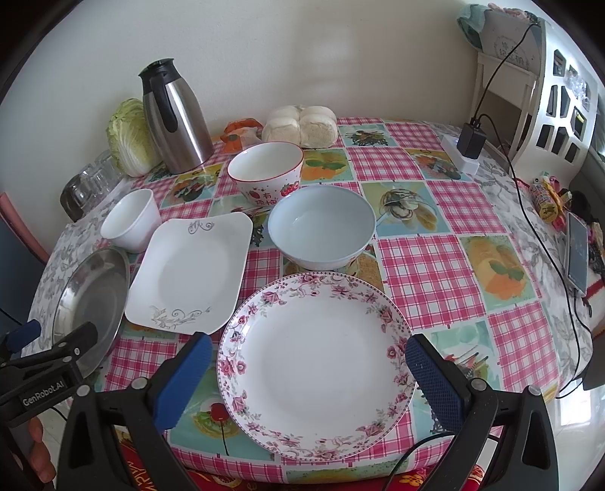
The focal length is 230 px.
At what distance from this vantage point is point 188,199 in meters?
0.38

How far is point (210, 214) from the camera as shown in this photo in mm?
346

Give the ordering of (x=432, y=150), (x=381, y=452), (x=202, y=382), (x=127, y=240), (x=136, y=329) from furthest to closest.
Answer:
(x=432, y=150)
(x=127, y=240)
(x=136, y=329)
(x=202, y=382)
(x=381, y=452)

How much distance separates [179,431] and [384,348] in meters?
0.23

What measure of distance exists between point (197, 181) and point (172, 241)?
0.547 feet

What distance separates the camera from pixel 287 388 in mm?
196

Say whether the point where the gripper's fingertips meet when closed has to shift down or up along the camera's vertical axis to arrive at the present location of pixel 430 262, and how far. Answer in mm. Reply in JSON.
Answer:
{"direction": "up", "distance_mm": 41}

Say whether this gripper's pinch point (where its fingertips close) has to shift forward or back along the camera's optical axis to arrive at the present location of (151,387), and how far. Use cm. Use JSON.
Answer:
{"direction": "back", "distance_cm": 6.9}

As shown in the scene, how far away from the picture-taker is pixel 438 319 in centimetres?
22.3

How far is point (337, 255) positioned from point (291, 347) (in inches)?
4.19

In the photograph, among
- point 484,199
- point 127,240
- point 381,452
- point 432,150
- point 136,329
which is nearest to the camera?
point 381,452

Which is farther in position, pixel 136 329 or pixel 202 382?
pixel 136 329

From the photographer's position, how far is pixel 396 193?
13.22 inches

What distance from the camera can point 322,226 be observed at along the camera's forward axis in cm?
27.5

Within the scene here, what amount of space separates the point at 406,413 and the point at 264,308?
179 millimetres

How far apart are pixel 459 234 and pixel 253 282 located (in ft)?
0.96

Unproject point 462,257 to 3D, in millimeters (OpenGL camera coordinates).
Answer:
(208, 12, -262)

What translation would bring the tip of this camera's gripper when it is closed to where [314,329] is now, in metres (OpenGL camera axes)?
(0.006, -0.027, -0.098)

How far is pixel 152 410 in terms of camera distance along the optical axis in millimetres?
53

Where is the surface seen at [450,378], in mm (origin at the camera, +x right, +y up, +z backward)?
(52, -41, -65)

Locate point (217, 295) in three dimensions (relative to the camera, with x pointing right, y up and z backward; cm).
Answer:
(-10.3, -3.4, -25.3)

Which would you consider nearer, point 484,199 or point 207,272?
point 207,272

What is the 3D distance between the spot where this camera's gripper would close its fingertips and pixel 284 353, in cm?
10.2

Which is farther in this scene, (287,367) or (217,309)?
(217,309)

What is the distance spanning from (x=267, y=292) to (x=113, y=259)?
0.30m

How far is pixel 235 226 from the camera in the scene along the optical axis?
0.949 ft

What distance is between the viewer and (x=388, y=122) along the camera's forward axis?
48.5 cm
